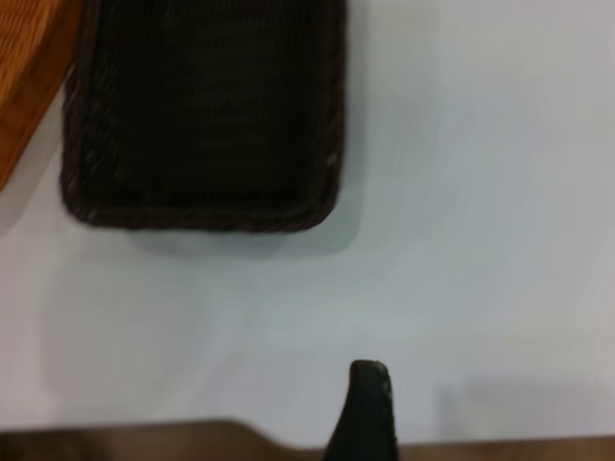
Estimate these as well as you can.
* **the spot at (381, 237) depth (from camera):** 48.8 cm
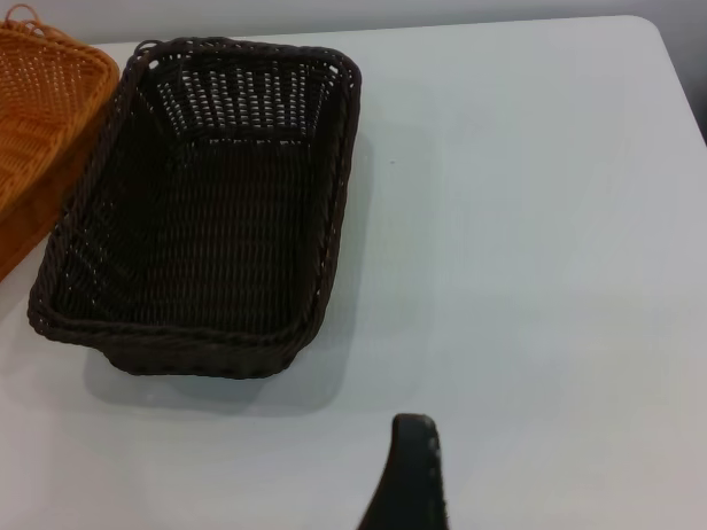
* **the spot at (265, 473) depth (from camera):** 48.4 cm
